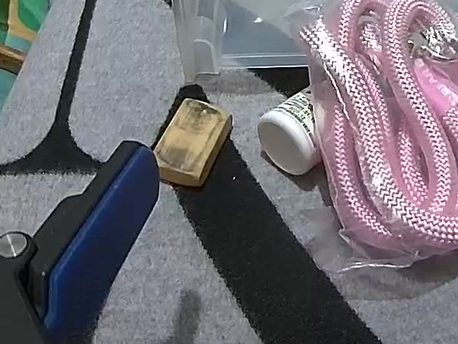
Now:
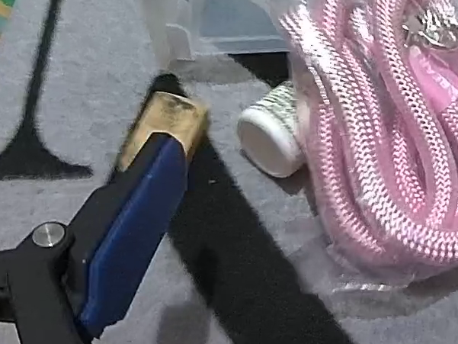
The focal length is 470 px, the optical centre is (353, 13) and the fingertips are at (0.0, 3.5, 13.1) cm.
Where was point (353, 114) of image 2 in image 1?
[364, 117]
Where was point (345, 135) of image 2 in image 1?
[356, 132]
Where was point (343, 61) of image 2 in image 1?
[355, 66]
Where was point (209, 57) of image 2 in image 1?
[231, 72]
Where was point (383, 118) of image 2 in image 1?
[390, 120]
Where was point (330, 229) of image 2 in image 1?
[342, 215]
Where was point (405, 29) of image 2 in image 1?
[410, 43]
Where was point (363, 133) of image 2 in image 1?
[373, 133]
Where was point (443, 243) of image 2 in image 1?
[444, 226]
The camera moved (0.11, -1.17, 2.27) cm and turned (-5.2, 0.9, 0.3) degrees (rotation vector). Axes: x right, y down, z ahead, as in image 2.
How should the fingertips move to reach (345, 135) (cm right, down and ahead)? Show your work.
Match in image 1: (356, 132)
Lens distortion: small
Without the rotation = (356, 132) rotated by (5.2, -0.9, -0.3) degrees = (349, 88)
Parallax in y = 88 - 135 = -47 px
Pixels from centre = 88 - 13 = 75 px
Depth = (focal length * move down - pixels from centre * move ahead) / parallax = (470 * (-1.17) - 75 * 2.27) / (-47) = (-549.9 - 170.25) / (-47) = -720.15 / (-47) = 15.3 cm
Right of the camera = (x - centre x) * depth / focal length = (345 - 353) * 15.3 / 470 = -0.3 cm
Down from the camera = (y - centre y) * depth / focal length = (135 - 13) * 15.3 / 470 = 4.0 cm
From the fingertips = (right, down, depth) - fingertips = (-0.3, 4.0, 15.3) - (0.0, 3.5, 13.1) = (-0.3, 0.5, 2.2) cm
Would closing now pinch that exact spot? no
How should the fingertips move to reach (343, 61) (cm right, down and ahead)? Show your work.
Match in image 1: (355, 66)
Lens distortion: small
Without the rotation = (355, 66) rotated by (5.2, -0.9, -0.3) degrees = (348, 23)
Parallax in y = 23 - 61 = -38 px
Pixels from centre = 23 - 13 = 10 px
Depth = (focal length * move down - pixels from centre * move ahead) / parallax = (470 * (-1.17) - 10 * 2.27) / (-38) = (-549.9 - 22.7) / (-38) = -572.6 / (-38) = 15.1 cm
Right of the camera = (x - centre x) * depth / focal length = (343 - 353) * 15.1 / 470 = -0.3 cm
Down from the camera = (y - centre y) * depth / focal length = (61 - 13) * 15.1 / 470 = 1.5 cm
From the fingertips = (right, down, depth) - fingertips = (-0.3, 1.5, 15.1) - (0.0, 3.5, 13.1) = (-0.3, -2.0, 2.0) cm
Would closing now pinch that exact spot? no
